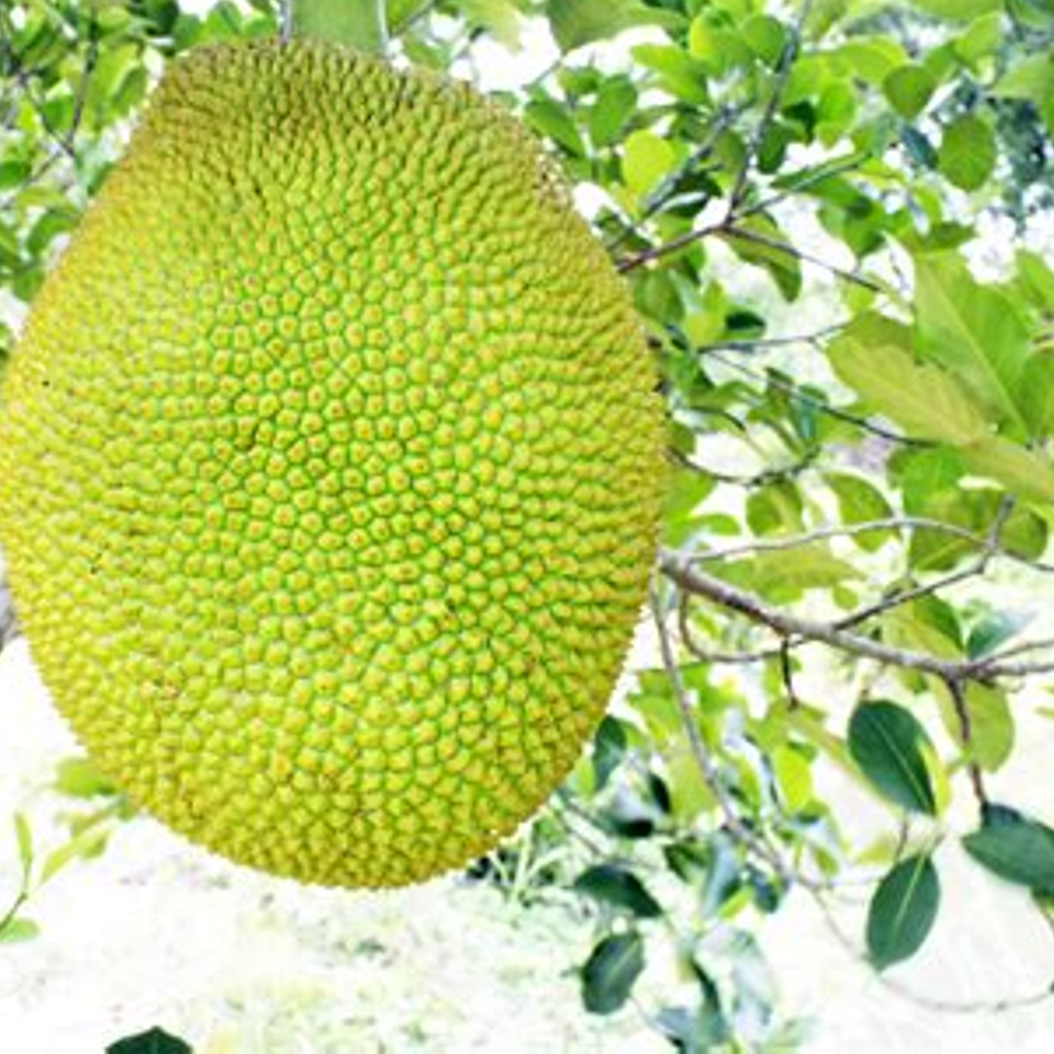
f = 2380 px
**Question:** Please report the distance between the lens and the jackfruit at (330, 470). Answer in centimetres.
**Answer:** 111.4

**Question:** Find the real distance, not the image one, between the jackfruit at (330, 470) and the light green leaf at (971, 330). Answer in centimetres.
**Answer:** 35.6

